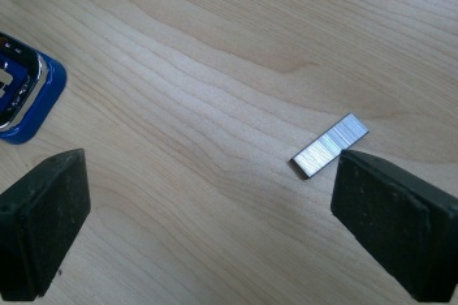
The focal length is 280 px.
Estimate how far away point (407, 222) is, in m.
0.066
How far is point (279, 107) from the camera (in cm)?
14.9
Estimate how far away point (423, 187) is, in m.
0.068
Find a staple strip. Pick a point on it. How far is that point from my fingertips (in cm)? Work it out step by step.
Where the fingertips would meet: pixel (210, 165), depth ≈ 11.2 cm
Staple strip: pixel (329, 145), depth ≈ 13.4 cm
Forward = object depth - fingertip depth = 13.4 - 11.2 = 2.2 cm
Right of the fingertips ≈ 5.8 cm
Down from the fingertips ≈ -0.8 cm
Straight-line distance = sqrt(forward^2 + right^2 + down^2) = sqrt(2.2^2 + 5.8^2 + (-0.8)^2) = 6.3 cm
